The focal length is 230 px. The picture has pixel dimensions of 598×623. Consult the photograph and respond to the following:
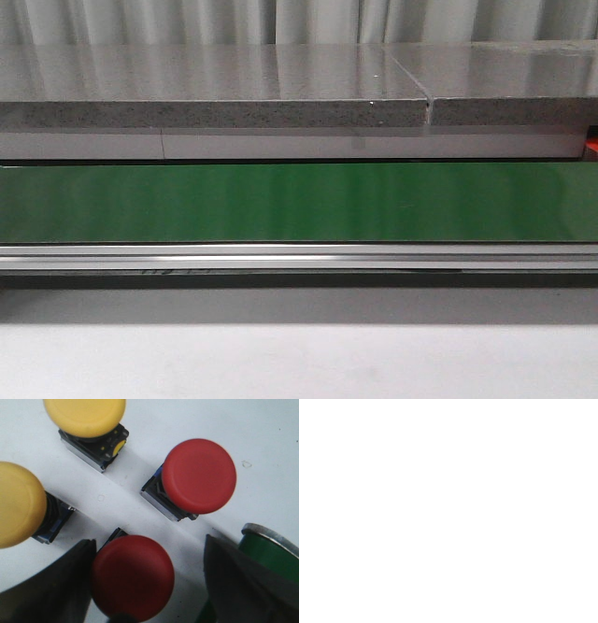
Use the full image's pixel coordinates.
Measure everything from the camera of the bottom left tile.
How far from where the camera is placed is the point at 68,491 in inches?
6.88

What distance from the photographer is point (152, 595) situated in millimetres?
102

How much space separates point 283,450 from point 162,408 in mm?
116

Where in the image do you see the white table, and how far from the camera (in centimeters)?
(261,427), 20.9 centimeters

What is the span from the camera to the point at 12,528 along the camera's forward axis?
3.83 inches

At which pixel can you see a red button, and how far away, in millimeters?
[132,575], 102 millimeters

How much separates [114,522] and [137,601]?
8.4 centimetres

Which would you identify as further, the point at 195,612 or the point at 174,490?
the point at 195,612

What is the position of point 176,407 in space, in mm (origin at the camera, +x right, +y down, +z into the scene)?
(23, -80, 198)

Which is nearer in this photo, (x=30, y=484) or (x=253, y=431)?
(x=30, y=484)

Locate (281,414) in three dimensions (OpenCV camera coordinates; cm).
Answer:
(12.2, -8.0, 21.4)

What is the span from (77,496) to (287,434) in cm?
19.4

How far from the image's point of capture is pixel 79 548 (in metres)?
0.101

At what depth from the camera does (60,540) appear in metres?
0.170

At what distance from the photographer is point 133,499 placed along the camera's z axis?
182 millimetres

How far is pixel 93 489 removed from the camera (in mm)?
178

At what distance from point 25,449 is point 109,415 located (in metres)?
0.098

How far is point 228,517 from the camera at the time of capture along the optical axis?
19.3 cm

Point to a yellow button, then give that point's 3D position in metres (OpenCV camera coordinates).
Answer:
[16,508], at (-0.057, 0.004, 0.098)

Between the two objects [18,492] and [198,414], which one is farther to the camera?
[198,414]
